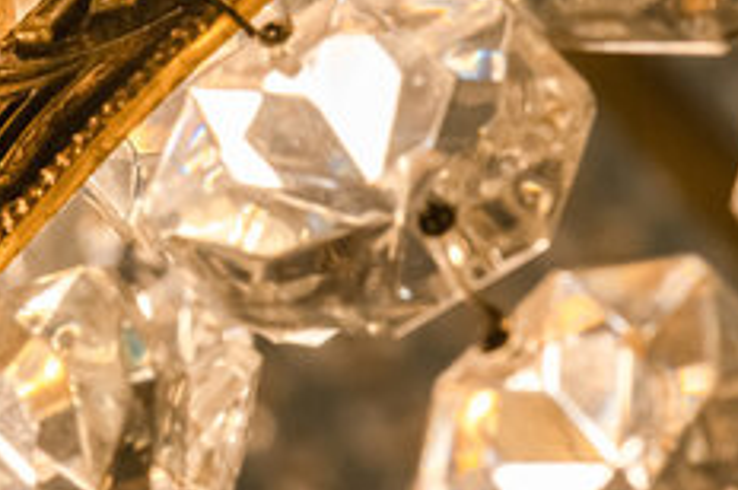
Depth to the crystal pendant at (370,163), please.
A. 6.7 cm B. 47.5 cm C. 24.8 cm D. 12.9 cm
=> D. 12.9 cm
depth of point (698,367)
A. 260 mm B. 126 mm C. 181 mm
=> B. 126 mm
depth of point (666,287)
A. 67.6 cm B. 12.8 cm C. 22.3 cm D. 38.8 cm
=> B. 12.8 cm
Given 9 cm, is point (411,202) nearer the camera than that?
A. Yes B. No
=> B. No
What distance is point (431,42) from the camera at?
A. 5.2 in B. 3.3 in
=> A. 5.2 in
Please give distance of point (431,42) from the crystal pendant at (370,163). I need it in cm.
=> 0.7 cm
